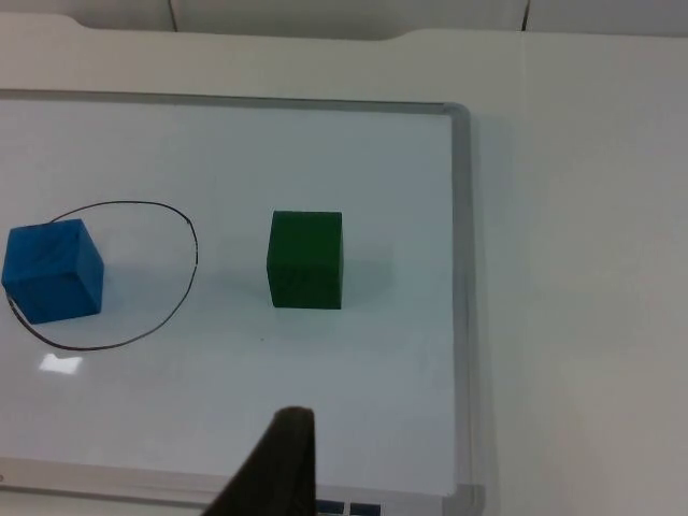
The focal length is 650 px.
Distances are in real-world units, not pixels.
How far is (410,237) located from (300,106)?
194 mm

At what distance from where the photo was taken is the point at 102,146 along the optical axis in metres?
0.594

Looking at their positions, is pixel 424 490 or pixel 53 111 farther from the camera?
pixel 53 111

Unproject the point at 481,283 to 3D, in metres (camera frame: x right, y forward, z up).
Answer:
(0.101, 0.481, -0.005)

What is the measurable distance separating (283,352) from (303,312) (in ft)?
0.117

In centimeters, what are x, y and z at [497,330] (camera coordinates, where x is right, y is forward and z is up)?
(10.7, 45.4, -3.7)

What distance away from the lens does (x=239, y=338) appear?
45.5 cm

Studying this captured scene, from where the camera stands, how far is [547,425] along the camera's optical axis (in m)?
0.408

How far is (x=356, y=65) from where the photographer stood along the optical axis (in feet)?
2.187

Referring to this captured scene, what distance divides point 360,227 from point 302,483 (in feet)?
1.405

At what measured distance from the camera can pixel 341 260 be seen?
453 mm

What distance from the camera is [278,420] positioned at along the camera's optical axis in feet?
0.363

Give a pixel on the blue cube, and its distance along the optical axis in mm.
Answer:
(53,271), 431 mm

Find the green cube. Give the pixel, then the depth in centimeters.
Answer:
[305, 260], 43.0 centimeters

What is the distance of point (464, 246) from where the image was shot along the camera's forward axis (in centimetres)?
50.2

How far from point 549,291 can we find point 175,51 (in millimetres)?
466

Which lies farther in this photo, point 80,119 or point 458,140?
point 80,119

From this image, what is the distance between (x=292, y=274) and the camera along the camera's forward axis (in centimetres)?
43.7

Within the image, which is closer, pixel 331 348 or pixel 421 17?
pixel 331 348
